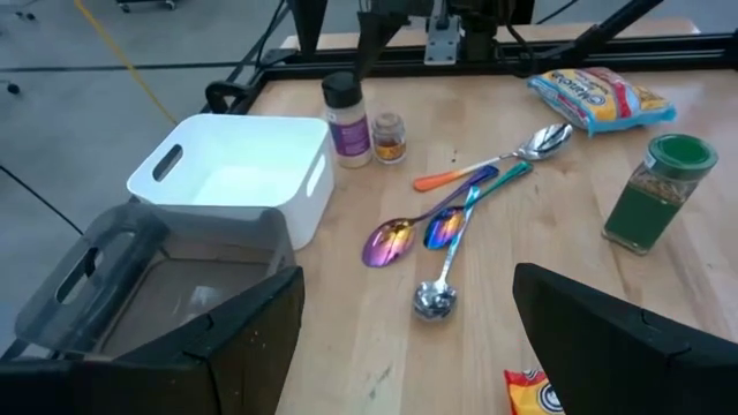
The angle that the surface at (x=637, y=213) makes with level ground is 90°.
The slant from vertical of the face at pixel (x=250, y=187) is 90°.
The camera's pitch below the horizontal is 47°.
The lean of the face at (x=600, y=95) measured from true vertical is 87°.
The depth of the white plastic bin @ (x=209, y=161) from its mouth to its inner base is 7.7 centimeters.
